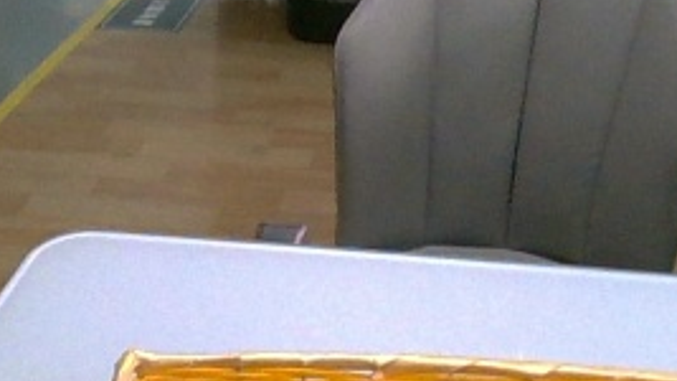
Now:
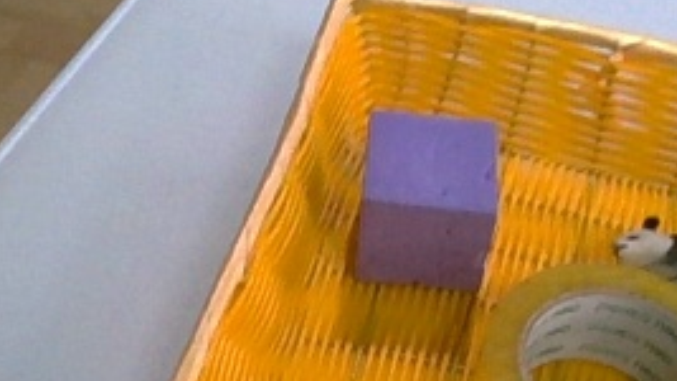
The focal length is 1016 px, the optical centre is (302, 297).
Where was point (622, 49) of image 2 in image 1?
[381, 368]
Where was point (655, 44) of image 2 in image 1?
[408, 358]
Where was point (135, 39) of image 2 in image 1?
out of view
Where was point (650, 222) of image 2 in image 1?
out of view
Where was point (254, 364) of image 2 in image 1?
out of view
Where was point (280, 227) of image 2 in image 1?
out of view
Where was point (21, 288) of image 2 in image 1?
out of view
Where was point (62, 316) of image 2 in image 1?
out of view
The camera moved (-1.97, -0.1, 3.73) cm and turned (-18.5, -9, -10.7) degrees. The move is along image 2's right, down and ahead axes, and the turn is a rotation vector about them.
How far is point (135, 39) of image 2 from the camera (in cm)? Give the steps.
Match in image 1: out of view, so can't triangulate
Estimated depth ≈ 62.2 cm
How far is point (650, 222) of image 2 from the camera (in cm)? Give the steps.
Match in image 1: out of view, so can't triangulate
Estimated depth ≈ 47.4 cm
